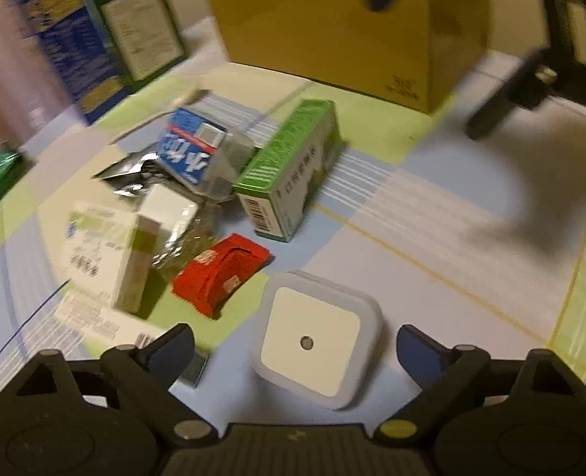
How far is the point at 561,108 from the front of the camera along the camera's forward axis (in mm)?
298

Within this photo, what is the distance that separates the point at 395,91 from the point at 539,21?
2.381 ft

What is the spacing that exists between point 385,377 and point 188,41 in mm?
707

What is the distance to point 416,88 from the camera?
31.8 centimetres

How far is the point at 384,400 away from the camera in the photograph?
0.606 ft

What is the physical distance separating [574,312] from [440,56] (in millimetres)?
259

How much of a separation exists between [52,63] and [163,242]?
390 mm

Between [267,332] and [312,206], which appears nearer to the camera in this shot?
[267,332]

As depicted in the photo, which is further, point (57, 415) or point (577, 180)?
point (577, 180)

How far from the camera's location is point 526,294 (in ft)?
0.65

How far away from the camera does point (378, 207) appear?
0.27 m

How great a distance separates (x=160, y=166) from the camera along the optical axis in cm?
29.3

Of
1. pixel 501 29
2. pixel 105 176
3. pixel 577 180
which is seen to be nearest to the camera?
pixel 577 180

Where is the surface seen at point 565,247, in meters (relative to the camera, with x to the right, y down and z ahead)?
(0.206, 0.007, 0.207)

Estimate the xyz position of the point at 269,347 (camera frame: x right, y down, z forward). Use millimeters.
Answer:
(-13, 60, 187)

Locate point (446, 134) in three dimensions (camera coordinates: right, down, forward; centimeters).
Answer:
(14.9, -10.2, 31.0)

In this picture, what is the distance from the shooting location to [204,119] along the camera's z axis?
0.26 m

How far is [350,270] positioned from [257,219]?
0.08m

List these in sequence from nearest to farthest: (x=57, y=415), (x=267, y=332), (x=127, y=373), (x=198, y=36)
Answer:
(x=57, y=415) < (x=127, y=373) < (x=267, y=332) < (x=198, y=36)

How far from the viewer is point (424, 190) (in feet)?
0.89

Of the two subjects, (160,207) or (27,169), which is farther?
(27,169)

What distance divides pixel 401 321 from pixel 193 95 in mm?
394

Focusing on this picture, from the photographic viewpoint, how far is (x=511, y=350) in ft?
0.59
